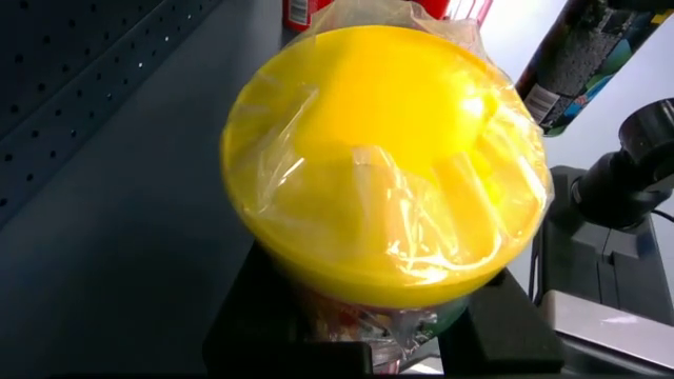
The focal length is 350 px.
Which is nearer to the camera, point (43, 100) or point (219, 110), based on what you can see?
point (43, 100)

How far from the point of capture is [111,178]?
0.296 metres

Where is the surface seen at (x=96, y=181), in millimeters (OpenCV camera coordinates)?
(-204, -13, 292)

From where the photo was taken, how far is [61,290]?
9.57 inches

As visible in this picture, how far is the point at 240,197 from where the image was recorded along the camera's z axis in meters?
0.065

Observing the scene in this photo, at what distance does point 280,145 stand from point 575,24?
1.103ft

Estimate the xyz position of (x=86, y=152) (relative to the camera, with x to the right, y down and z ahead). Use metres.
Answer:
(-0.224, -0.040, 0.308)

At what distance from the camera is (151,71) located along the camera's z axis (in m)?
0.371

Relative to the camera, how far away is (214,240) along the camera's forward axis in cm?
27.6

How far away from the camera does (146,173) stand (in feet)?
0.994

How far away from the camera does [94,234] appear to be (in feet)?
0.875

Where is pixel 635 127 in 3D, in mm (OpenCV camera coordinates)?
(335, -77, 383)

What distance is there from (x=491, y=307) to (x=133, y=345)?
24.1 centimetres

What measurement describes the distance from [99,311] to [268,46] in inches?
13.06

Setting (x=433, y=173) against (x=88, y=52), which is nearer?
(x=433, y=173)

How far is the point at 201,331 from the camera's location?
0.788ft

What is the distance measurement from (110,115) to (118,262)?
15.9 centimetres

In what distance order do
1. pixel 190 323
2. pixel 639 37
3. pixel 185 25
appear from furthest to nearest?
pixel 185 25 > pixel 639 37 > pixel 190 323

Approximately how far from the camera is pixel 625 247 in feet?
1.455

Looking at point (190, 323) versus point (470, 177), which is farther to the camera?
point (190, 323)

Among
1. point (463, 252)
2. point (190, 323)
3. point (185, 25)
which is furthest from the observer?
point (185, 25)

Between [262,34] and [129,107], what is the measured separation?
0.621ft

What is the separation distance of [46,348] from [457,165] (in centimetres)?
28.4
